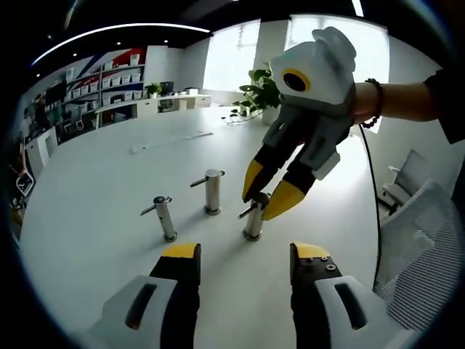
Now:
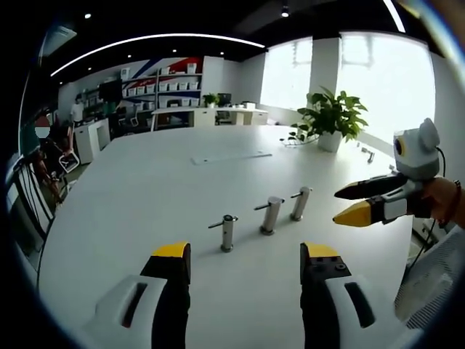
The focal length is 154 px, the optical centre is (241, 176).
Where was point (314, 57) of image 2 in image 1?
[260, 38]
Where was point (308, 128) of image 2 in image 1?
[250, 104]
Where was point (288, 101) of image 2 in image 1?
[231, 83]
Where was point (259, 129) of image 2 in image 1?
[200, 110]
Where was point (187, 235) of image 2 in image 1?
[128, 230]
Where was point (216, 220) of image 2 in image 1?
hidden
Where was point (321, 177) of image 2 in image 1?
hidden
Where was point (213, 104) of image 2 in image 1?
[155, 94]
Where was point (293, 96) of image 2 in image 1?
[237, 78]
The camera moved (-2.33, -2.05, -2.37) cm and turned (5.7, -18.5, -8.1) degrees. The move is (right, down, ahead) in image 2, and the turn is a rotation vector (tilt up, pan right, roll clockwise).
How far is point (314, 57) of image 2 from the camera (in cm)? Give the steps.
Match in image 1: (260, 38)
Lens distortion: too large to triangulate
Estimated depth ≈ 215.3 cm
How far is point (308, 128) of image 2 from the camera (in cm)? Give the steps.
Match in image 1: (250, 104)
Lens distortion: too large to triangulate
Estimated depth ≈ 71.6 cm
